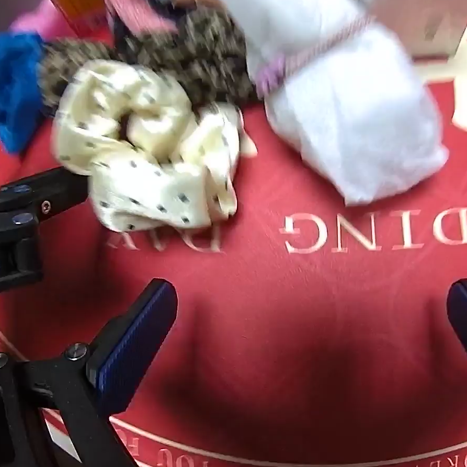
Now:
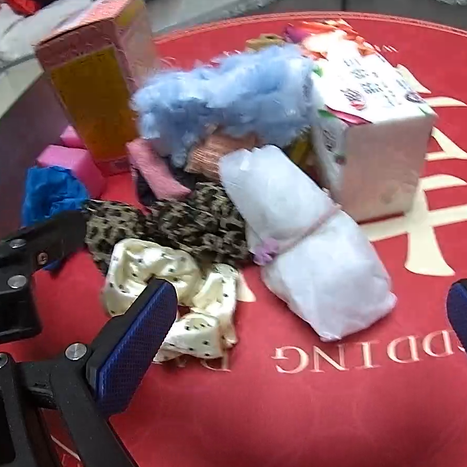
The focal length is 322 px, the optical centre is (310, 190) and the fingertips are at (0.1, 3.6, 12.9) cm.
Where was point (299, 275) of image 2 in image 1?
[316, 104]
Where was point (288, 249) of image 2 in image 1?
[300, 68]
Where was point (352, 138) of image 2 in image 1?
out of view
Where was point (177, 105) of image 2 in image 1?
out of view
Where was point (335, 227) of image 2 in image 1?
[369, 41]
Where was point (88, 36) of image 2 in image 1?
out of view
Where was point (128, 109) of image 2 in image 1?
out of view
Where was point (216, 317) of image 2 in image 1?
[205, 167]
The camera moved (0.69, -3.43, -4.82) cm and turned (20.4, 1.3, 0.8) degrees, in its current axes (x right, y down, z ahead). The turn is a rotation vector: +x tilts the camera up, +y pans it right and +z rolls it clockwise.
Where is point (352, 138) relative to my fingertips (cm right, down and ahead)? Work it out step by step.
Match in image 1: out of view, so can't triangulate
Depth by eye ≈ 16.9 cm
Right of the camera = (x - centre x) × depth / focal length = (352 - 310) × 16.9 / 322 = 2.2 cm
Down from the camera = (y - centre y) × depth / focal length = (138 - 190) × 16.9 / 322 = -2.7 cm
From the fingertips = (right, down, depth) - fingertips = (2.2, -2.7, 16.9) - (0.1, 3.6, 12.9) = (2.1, -6.3, 4.0) cm
If I closed now, would that point be between the fingertips? no
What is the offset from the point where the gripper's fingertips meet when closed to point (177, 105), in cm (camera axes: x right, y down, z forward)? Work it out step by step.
Match in image 1: out of view, so can't triangulate
Depth by eye ≈ 19.7 cm
Right of the camera ≈ -8.9 cm
Down from the camera ≈ -5.7 cm
From the fingertips = (right, down, depth) - fingertips = (-8.9, -5.7, 19.7) - (0.1, 3.6, 12.9) = (-9.0, -9.3, 6.8) cm
If I closed now, would that point be between the fingertips? no
